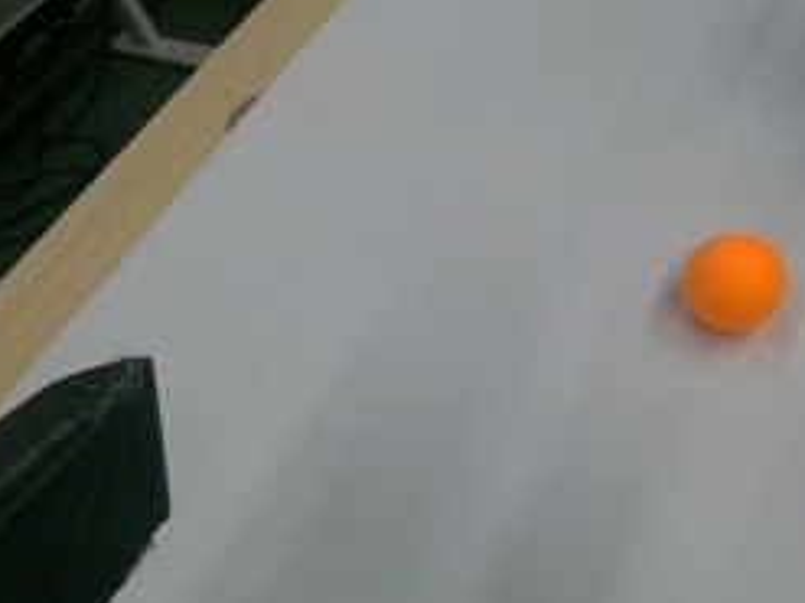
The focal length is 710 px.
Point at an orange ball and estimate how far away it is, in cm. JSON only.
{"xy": [731, 275], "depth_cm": 27.7}
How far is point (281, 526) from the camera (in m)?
0.30
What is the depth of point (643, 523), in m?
0.27
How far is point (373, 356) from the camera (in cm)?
33.4
